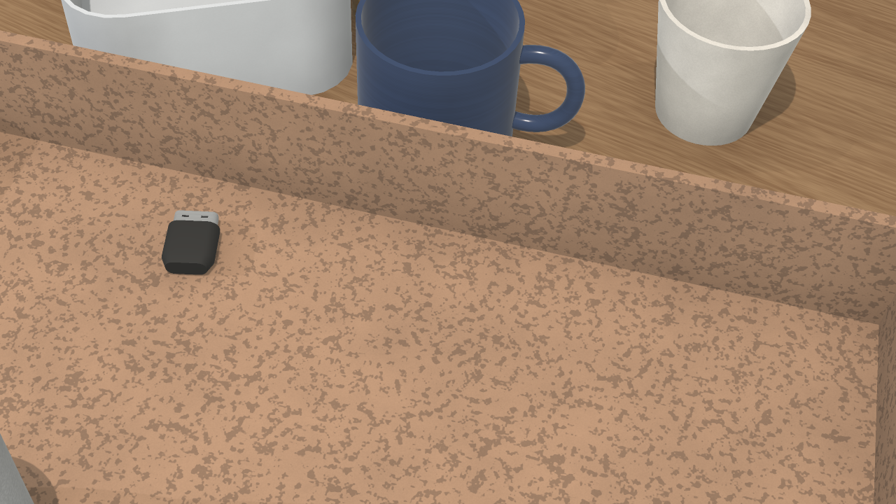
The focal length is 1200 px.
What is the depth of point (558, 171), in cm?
59.0
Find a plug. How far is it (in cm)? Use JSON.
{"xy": [191, 242], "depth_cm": 61.8}
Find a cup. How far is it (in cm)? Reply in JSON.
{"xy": [719, 75], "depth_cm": 64.5}
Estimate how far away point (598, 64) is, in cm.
74.0
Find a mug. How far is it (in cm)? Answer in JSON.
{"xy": [453, 49], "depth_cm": 69.9}
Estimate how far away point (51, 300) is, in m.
0.605
